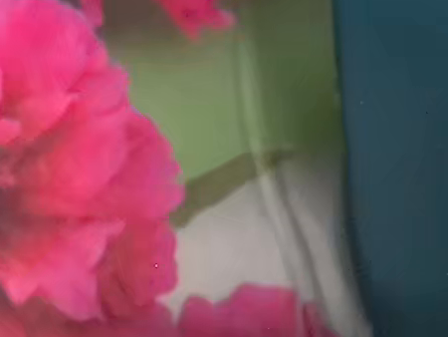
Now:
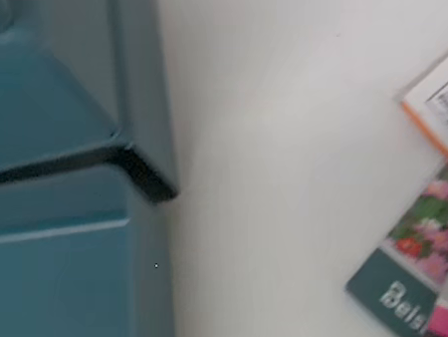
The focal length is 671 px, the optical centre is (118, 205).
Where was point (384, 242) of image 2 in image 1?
out of view
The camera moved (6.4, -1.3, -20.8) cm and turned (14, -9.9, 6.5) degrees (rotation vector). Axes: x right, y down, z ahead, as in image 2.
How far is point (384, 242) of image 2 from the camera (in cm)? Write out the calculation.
Match in image 1: out of view, so can't triangulate
Estimated depth ~ 26.7 cm
